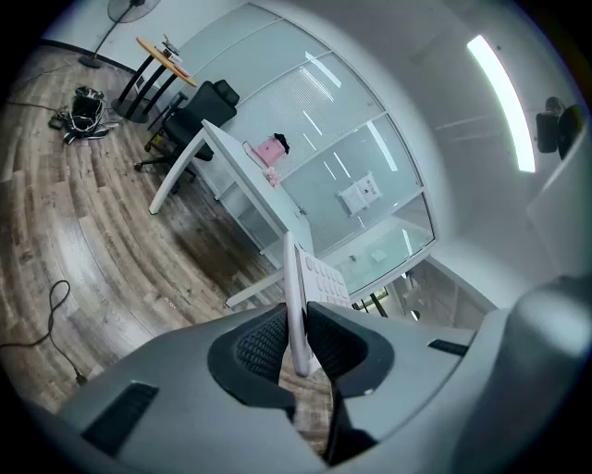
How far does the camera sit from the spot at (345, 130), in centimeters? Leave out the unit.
136.3
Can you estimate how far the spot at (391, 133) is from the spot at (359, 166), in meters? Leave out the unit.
0.669
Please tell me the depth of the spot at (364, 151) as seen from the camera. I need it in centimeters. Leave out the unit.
144.7
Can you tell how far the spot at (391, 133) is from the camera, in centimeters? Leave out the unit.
133.7
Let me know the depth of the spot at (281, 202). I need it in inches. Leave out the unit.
39.1
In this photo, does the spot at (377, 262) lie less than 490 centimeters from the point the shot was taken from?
yes
